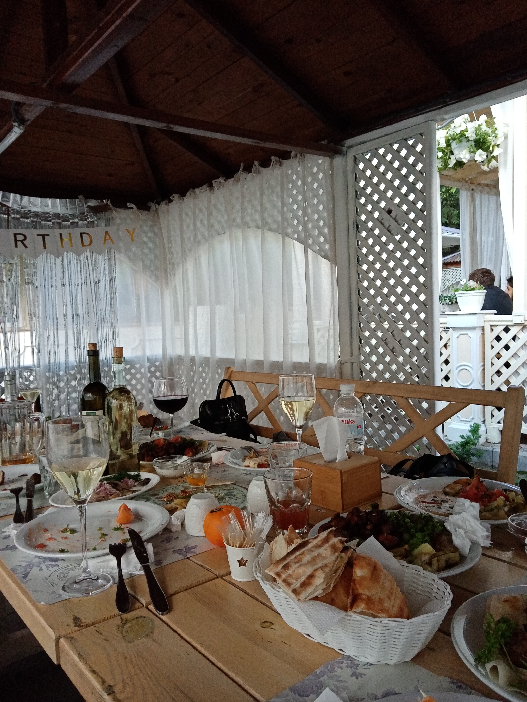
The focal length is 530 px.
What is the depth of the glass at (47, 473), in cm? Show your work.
Edges: (37, 452), (53, 494)
Real span ≈ 9.5 cm
Span in pixels = √((53 − 37)² + (494 − 452)²) = 45 px
Distance = focal length × real span ÷ span in pixels = 530 × 9.5 ÷ 45 = 111.9 cm
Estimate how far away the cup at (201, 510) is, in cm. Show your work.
Edges: (209, 492), (189, 534)
Real span ≈ 8.5 cm
Span in pixels = √((209 − 189)² + (534 − 492)²) = 47 px
Distance = focal length × real span ÷ span in pixels = 530 × 8.5 ÷ 47 = 95.9 cm
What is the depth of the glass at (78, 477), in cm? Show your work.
Edges: (74, 416), (84, 596)
Real span ≈ 24.5 cm
Span in pixels = √((84 − 74)² + (596 − 416)²) = 180 px
Distance = focal length × real span ÷ span in pixels = 530 × 24.5 ÷ 180 = 72.1 cm
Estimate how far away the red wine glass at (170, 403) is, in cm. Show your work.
Edges: (166, 377), (171, 438)
Real span ≈ 17.7 cm
Span in pixels = √((171 − 166)² + (438 − 377)²) = 61 px
Distance = focal length × real span ÷ span in pixels = 530 × 17.7 ÷ 61 = 153.8 cm
